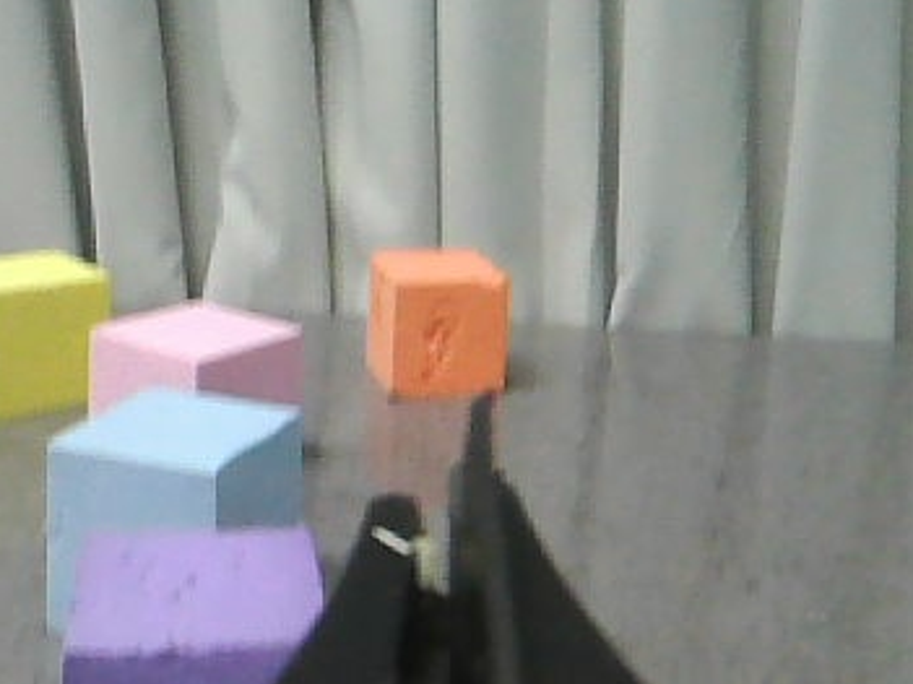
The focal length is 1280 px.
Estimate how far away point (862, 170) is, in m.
0.762
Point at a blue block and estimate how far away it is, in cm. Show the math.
Pixel: (172, 461)
Edges: (48, 535), (301, 420)
Size in pixels = √((301 − 48)² + (535 − 420)²) = 278 px
Actual size ≈ 8.5 cm
Depth = focal length × actual size / size in pixels = 1280 × 8.5 / 278 = 39.1 cm
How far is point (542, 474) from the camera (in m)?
0.545
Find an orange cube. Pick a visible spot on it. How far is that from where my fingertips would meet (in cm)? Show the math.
Where the fingertips would meet: at (453, 589), depth ≈ 11.7 cm
Orange cube: at (438, 339), depth ≈ 63.5 cm
Forward = object depth − fingertip depth = 63.5 − 11.7 = 51.8 cm
Right of the fingertips ≈ 0.6 cm
Down from the fingertips ≈ 1.9 cm
Total distance = √(forward² + right² + down²) = √(51.8² + 0.6² + 1.9²) = 51.8 cm
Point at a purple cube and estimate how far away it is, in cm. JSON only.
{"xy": [188, 620], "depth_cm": 28.8}
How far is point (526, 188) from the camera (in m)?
0.790
